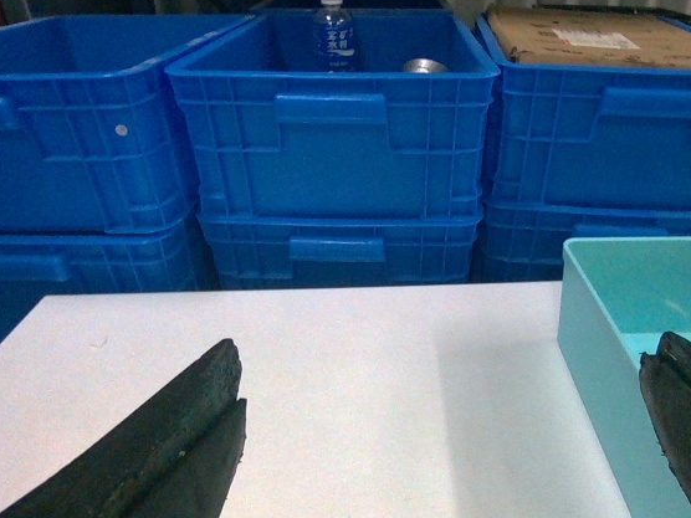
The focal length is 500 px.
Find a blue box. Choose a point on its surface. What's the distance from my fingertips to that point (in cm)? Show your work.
Where the fingertips would meet: pixel (448, 346), depth ≈ 10.0 cm
Blue box: pixel (295, 142), depth ≈ 49.4 cm
Ahead = object depth − fingertip depth = 49.4 − 10.0 = 39.4 cm
Right of the fingertips ≈ -11.6 cm
Down from the fingertips ≈ -11.3 cm
Distance = √(ahead² + right² + down²) = √(39.4² + (-11.6)² + (-11.3)²) = 42.6 cm
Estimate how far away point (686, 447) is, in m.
0.09
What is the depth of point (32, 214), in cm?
50.4
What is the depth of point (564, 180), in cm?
55.8
